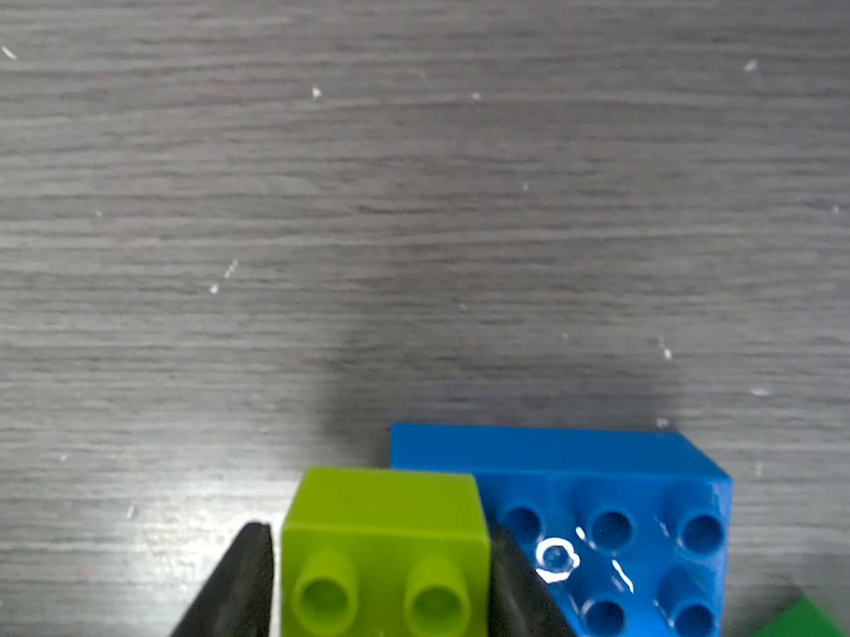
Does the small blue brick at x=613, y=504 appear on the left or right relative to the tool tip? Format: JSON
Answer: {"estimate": "right"}
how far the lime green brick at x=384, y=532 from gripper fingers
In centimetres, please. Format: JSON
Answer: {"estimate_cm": 2.2}
